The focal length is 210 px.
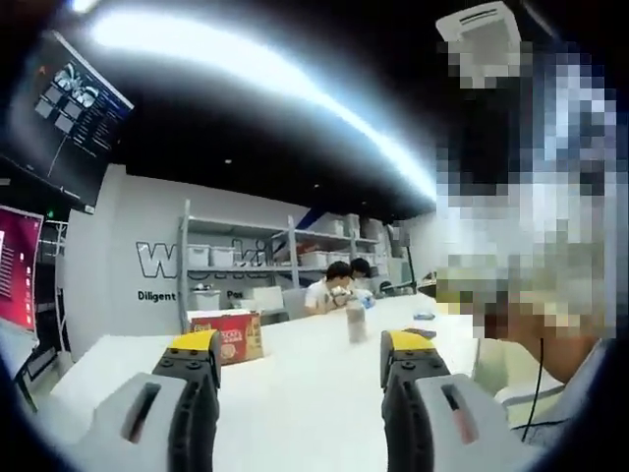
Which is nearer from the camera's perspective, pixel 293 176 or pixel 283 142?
pixel 283 142

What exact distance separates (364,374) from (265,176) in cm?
297.8

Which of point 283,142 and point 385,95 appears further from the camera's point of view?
point 283,142

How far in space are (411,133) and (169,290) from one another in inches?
149.26

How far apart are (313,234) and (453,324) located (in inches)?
111.04

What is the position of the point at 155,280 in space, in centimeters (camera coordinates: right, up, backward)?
(-194.1, -53.2, -208.2)

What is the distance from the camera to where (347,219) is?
13.878 feet

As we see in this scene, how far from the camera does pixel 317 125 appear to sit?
2.169 m

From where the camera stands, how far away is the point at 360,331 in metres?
0.729

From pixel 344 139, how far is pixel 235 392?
2.730 metres

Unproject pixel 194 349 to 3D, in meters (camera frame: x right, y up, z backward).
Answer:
(-0.061, -0.059, -0.087)

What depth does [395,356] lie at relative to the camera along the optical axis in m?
0.082

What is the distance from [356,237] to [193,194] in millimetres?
3109

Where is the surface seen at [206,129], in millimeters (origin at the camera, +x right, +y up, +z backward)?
(-1135, 1222, -1888)

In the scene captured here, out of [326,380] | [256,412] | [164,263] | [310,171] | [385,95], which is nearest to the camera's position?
[256,412]

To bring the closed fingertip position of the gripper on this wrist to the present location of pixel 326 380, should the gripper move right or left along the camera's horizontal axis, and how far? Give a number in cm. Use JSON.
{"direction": "right", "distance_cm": 4.9}

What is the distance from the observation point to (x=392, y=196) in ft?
13.599

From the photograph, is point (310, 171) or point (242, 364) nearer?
point (242, 364)

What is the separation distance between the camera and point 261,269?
2.632m

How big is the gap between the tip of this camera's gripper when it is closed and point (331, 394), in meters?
0.373

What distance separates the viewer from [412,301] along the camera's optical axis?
145.3 centimetres

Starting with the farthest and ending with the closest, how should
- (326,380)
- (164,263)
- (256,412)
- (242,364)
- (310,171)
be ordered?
(310,171), (164,263), (242,364), (326,380), (256,412)

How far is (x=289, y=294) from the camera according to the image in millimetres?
2086

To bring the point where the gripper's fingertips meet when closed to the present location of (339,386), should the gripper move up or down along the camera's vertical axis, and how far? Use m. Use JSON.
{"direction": "down", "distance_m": 0.291}

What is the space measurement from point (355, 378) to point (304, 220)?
3.833 meters

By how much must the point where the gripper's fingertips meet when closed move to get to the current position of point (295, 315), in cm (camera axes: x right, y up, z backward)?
(-12.8, -69.9, -182.4)

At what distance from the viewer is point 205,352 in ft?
0.286
